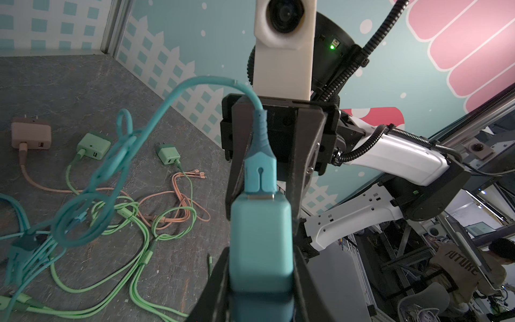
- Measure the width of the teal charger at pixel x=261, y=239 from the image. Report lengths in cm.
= 2.6
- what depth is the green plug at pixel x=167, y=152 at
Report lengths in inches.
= 18.2
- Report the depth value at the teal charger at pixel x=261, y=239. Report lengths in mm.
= 73
